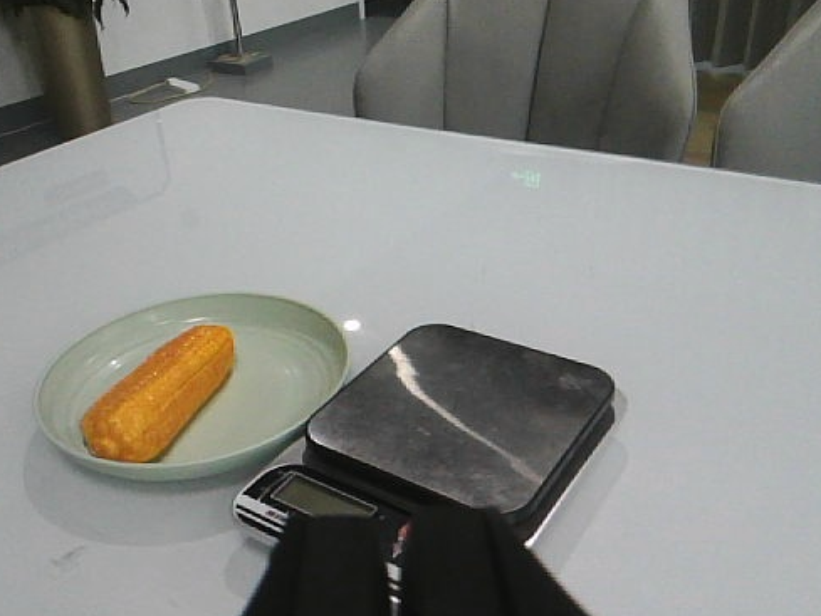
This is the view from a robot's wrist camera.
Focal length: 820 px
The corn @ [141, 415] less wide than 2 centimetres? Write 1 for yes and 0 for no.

0

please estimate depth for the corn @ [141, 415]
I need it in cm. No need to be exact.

The camera is 47 centimetres from the corn @ [141, 415].

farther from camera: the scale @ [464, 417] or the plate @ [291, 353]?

That would be the plate.

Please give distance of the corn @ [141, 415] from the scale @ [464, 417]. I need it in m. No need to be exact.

It's about 0.18 metres.

